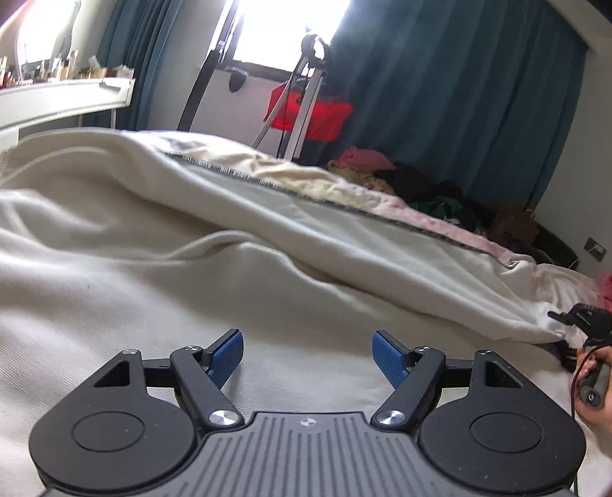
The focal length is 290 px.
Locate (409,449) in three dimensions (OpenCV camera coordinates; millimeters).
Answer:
(21, 39, 48)

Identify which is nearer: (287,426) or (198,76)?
(287,426)

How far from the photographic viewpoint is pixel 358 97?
1.394 m

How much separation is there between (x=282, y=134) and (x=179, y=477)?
1.305 m

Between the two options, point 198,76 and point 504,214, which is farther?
point 504,214

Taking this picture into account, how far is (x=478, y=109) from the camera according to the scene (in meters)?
1.369

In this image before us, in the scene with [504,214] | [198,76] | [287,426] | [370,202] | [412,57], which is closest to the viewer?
[287,426]

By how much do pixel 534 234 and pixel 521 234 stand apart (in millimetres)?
115

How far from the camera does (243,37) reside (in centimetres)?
134.1

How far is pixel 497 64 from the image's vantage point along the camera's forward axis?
1170 millimetres

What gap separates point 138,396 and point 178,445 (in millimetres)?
23

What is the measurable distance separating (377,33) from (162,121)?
1.399 metres

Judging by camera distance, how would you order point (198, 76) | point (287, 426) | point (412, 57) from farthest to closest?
point (412, 57)
point (198, 76)
point (287, 426)

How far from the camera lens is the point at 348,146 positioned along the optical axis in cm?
153.9

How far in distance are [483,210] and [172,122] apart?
84.17 inches

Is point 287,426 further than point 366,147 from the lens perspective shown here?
No

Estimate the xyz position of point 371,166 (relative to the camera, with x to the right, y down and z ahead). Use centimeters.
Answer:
(32.8, -51.5, 139.6)

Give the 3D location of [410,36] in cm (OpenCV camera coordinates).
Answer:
(59.2, -132.5, 116.4)

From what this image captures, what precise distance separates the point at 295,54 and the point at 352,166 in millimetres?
838

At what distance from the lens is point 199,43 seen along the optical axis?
1.249 metres

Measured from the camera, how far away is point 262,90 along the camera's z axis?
143.4 centimetres

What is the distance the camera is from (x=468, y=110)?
1.381 meters

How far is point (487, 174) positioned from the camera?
5.244ft
